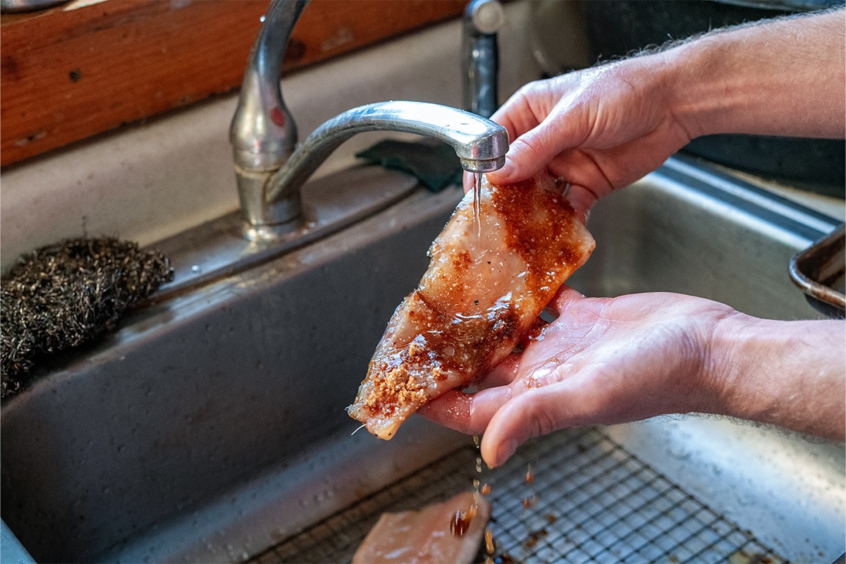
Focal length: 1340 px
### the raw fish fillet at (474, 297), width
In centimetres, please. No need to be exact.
That'd be about 7 centimetres.

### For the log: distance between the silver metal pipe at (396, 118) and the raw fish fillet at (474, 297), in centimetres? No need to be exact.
Estimated: 13 centimetres.

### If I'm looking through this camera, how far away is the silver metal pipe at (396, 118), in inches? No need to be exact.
About 30 inches.

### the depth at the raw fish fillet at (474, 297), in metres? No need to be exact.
Looks like 0.83 metres.

